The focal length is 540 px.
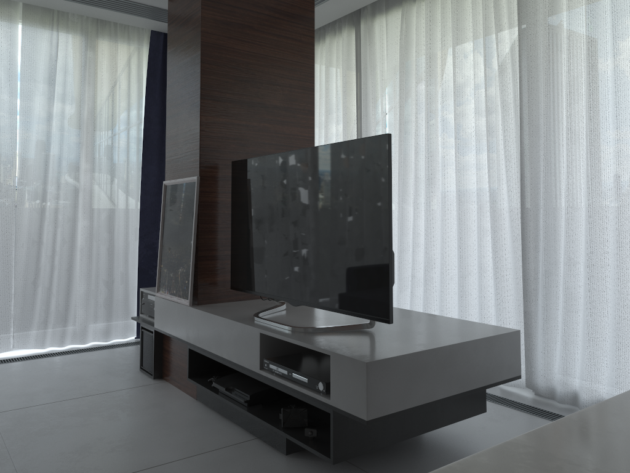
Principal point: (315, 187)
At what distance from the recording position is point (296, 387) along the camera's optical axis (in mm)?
2090

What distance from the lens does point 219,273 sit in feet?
9.97

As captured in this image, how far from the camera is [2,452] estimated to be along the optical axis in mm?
2264

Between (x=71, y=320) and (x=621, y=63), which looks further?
(x=71, y=320)

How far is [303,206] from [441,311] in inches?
60.2

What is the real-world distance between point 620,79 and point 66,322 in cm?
396

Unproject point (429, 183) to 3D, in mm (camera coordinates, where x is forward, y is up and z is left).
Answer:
(3595, 31, -755)

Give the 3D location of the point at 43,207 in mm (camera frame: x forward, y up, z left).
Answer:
(3999, -142, 1999)

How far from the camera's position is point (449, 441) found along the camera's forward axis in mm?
2377

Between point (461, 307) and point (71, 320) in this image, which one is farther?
point (71, 320)

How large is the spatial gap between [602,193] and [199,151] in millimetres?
2101

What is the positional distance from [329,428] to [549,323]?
1391mm

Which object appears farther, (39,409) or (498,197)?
(498,197)

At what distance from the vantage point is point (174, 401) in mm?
2896

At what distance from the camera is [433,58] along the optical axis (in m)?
3.63

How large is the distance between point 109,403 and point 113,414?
191mm

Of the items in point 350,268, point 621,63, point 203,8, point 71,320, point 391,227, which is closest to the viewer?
point 391,227

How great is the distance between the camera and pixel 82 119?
4202 millimetres

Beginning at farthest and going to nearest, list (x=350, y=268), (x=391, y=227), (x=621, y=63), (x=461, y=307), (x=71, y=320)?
(x=71, y=320), (x=461, y=307), (x=621, y=63), (x=350, y=268), (x=391, y=227)

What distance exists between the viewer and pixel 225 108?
3.11m

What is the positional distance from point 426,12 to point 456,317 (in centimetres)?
202

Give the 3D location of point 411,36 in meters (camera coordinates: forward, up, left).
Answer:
(3.82, 1.06, -0.68)

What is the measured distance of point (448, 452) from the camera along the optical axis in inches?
89.4
